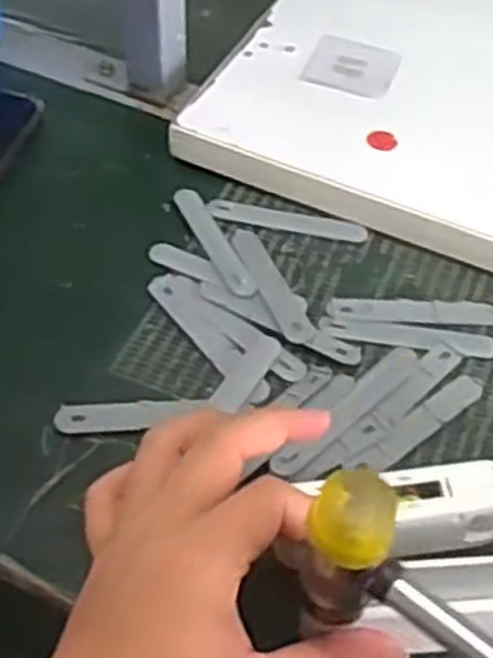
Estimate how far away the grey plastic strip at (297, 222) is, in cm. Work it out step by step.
Edges: (207, 207), (368, 235)
True span ~ 9.9 cm
Span in the image = sqrt((368 - 207)**2 + (235 - 207)**2) = 163 px
Focal length ~ 940 px
Depth = focal length * true span / span in the image = 940 * 9.9 / 163 = 57.1 cm
